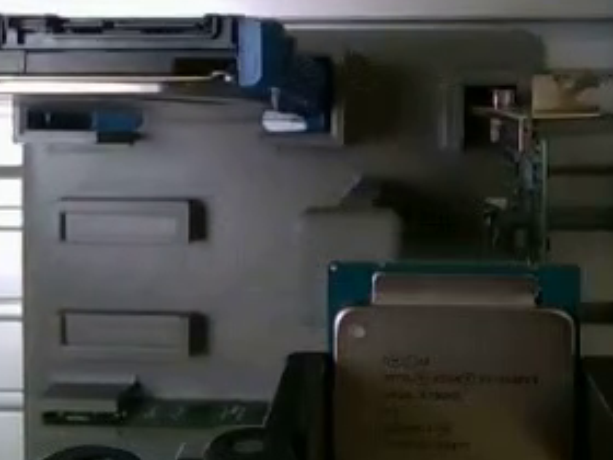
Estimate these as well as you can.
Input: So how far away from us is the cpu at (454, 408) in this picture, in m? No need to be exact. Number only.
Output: 0.14
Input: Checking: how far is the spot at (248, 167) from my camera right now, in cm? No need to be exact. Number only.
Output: 36
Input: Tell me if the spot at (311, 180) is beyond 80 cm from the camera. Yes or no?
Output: No
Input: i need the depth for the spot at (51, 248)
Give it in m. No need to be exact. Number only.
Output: 0.37
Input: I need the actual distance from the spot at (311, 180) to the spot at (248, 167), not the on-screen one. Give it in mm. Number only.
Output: 27
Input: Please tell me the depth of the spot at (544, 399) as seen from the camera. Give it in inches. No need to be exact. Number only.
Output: 5
